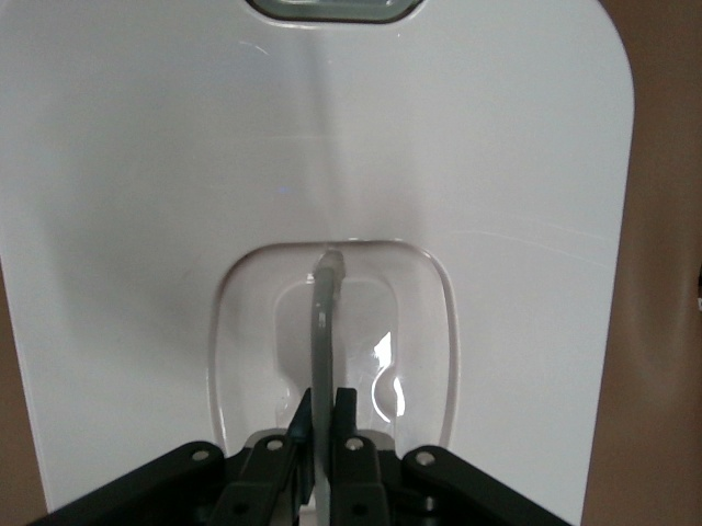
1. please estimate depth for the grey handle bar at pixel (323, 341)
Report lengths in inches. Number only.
4.5
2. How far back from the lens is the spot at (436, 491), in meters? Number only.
0.101
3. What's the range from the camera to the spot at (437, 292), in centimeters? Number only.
15.7
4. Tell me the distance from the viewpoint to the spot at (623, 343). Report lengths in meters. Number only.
0.453
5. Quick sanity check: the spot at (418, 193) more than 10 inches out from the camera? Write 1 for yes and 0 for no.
0
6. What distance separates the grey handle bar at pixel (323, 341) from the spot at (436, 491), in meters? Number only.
0.046
